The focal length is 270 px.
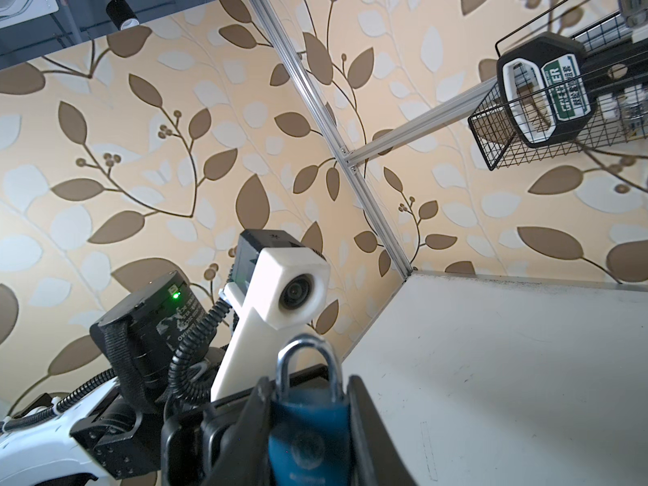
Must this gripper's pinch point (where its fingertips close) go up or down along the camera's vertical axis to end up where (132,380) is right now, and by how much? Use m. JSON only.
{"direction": "down", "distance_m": 0.039}

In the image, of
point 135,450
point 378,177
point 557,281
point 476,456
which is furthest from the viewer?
point 378,177

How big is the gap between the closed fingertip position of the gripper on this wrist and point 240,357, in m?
0.07

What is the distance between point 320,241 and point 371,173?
0.25 metres

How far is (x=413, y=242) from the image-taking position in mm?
900

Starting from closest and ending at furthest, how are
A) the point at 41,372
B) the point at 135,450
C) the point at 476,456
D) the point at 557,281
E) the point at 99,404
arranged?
1. the point at 135,450
2. the point at 99,404
3. the point at 476,456
4. the point at 41,372
5. the point at 557,281

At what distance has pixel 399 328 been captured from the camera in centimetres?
76.2

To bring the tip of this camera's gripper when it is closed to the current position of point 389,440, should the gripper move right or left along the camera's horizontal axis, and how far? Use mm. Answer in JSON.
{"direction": "right", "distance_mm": 21}

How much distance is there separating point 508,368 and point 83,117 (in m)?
0.97

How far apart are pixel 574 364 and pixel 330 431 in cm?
59.0

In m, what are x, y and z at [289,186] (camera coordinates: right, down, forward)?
(-0.102, -0.157, 0.793)

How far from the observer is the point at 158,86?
2.042 feet

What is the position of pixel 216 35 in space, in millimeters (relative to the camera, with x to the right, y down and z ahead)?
(-288, -517, 696)

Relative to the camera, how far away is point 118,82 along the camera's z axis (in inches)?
22.90

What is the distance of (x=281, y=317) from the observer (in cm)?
13.5

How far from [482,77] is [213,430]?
2.082 ft

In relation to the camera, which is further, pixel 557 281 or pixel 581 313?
pixel 557 281

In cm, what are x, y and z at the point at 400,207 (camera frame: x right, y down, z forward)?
(23.3, -10.4, 84.9)

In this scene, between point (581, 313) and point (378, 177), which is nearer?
point (581, 313)

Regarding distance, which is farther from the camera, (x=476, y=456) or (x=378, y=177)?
(x=378, y=177)

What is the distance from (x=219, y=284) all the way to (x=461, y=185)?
636 mm

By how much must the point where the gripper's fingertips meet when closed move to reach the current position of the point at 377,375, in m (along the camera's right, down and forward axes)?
(0.133, 0.252, 0.582)

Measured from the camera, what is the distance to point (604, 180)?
479 millimetres

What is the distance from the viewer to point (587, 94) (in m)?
0.32

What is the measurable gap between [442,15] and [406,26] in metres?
0.07

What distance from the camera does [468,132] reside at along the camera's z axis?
0.58 m

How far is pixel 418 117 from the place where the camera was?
63.3 cm
